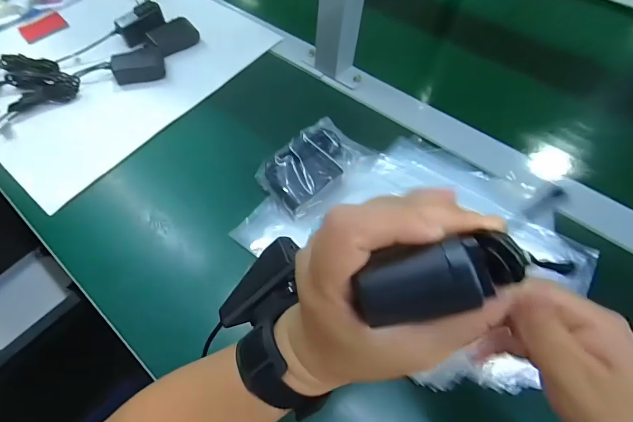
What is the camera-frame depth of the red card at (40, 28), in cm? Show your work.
Opposite edges: (21, 36), (63, 18)
Actual size across the line of sight ≈ 7.8 cm
Size in the image = √((63 - 21)² + (36 - 18)²) = 46 px
Focal length ≈ 360 px
Depth = focal length · actual size / size in the image = 360 · 7.8 / 46 = 61.0 cm
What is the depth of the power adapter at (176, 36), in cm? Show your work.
Opposite edges: (147, 43), (192, 24)
Actual size across the line of sight ≈ 7.5 cm
Size in the image = √((192 - 147)² + (43 - 24)²) = 49 px
Depth = focal length · actual size / size in the image = 360 · 7.5 / 49 = 55.1 cm
